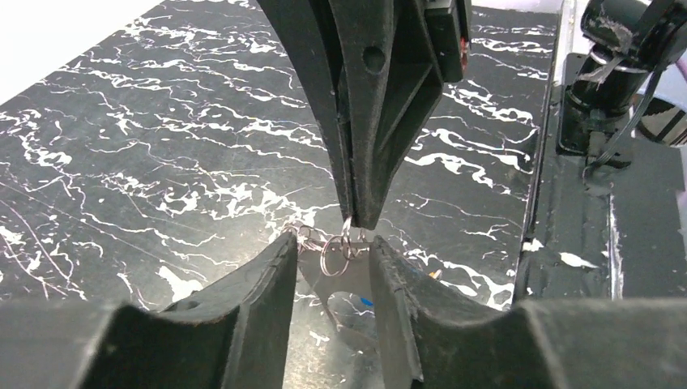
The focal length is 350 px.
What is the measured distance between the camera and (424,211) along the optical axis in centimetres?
34.1

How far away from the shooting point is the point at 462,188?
355mm

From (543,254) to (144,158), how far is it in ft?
1.424

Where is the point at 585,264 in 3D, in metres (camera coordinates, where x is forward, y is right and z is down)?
(0.299, 0.214, 0.058)

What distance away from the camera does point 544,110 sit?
42.2 cm

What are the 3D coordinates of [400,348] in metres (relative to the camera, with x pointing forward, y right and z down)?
(0.076, 0.014, 0.033)

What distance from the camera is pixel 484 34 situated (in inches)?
21.06

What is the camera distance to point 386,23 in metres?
0.108

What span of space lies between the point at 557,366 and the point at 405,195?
1.076 feet

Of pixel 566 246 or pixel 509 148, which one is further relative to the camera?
pixel 509 148

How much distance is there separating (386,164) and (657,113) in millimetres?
434

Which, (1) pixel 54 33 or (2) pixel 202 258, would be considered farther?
(1) pixel 54 33

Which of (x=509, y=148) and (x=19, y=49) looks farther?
(x=19, y=49)

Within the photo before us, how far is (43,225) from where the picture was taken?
359 mm

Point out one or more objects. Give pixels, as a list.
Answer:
- hanging rings (334, 252)

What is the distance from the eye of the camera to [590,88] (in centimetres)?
38.7

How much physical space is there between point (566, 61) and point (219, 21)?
0.555 m

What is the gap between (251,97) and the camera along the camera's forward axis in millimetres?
472
